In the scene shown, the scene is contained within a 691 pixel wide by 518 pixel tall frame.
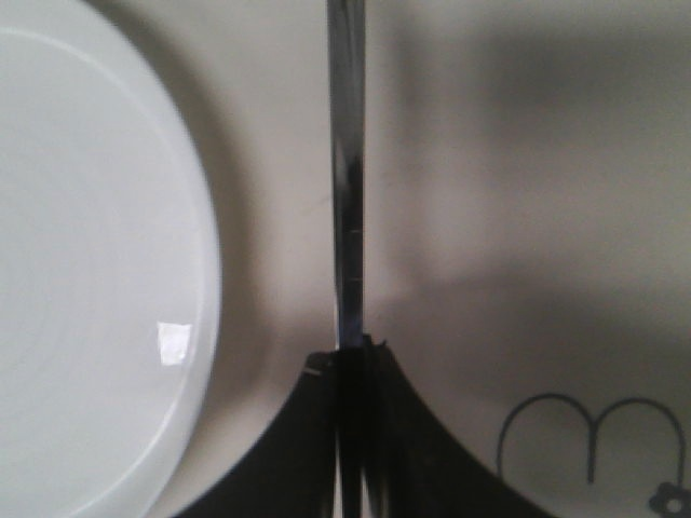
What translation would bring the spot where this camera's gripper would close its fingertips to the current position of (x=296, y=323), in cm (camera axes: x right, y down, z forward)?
(-1.6, -0.9, 3.9)

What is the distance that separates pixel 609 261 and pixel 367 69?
0.08 metres

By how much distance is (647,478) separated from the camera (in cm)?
14.2

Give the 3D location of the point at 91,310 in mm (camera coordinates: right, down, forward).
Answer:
(-76, 19, 163)

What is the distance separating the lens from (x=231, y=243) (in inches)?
6.21

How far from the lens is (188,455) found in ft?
0.53

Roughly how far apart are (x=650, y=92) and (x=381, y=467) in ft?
0.41

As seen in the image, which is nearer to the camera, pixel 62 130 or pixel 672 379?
pixel 672 379

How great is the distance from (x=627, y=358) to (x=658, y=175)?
49 mm

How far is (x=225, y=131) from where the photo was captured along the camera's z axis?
157 millimetres

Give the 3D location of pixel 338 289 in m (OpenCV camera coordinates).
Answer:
(-0.001, 0.009, 0.112)

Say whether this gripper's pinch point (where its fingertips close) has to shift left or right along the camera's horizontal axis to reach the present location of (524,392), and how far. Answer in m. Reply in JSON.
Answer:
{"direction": "right", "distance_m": 0.047}

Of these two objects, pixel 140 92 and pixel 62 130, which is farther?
pixel 62 130

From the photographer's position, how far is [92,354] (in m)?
0.16

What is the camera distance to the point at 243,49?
0.509ft

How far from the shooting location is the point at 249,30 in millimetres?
155

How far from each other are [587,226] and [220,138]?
0.348 feet

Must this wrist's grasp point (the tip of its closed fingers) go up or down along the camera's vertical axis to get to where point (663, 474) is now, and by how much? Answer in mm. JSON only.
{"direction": "down", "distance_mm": 28}

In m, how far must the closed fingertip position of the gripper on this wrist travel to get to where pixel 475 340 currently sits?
0.05

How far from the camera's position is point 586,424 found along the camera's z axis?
14.4cm

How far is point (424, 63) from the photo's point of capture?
0.488 feet

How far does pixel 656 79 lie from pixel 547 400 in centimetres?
9.0

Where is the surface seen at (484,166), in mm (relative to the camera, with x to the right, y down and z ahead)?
(39, -22, 147)

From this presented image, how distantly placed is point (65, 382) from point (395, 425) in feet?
0.41
